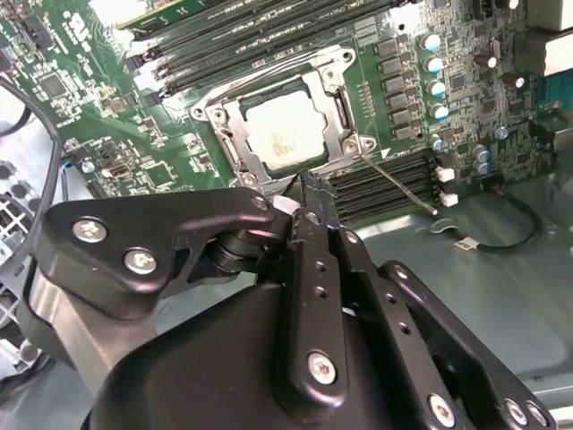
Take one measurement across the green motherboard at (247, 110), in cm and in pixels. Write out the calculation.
Physical size ~ 30.2 cm
Edges: (46, 110), (535, 110)
Size in pixels = 535 - 46 = 489 px
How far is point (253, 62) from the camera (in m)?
0.201
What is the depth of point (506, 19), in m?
0.190
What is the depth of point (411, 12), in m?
0.188
